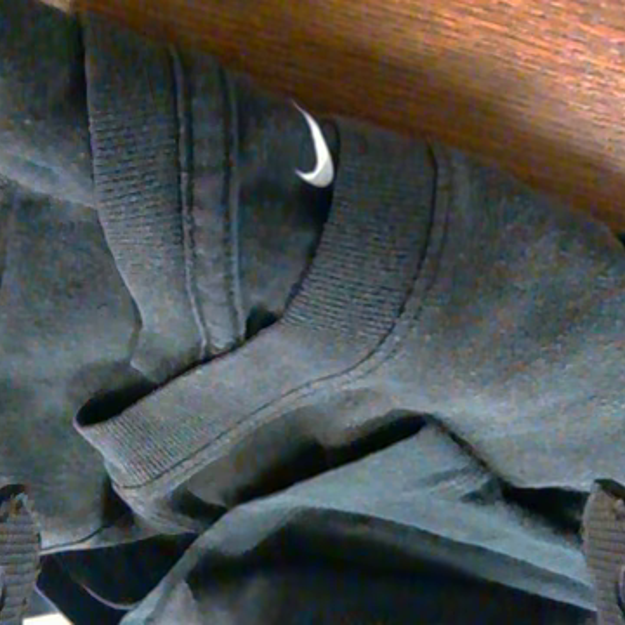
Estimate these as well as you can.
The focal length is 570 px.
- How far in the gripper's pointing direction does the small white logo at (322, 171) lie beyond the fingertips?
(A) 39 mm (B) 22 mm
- (A) 39 mm
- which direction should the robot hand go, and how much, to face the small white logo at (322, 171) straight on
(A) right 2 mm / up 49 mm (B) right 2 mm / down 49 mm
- (A) right 2 mm / up 49 mm
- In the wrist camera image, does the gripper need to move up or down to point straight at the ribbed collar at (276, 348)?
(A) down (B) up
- (B) up
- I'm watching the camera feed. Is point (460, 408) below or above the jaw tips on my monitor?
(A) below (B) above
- (B) above
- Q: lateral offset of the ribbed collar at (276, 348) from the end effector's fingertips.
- Left 7 mm.
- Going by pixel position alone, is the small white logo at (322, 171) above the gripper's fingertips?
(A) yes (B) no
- (A) yes
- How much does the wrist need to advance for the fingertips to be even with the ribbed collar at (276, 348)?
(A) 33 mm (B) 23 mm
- (A) 33 mm
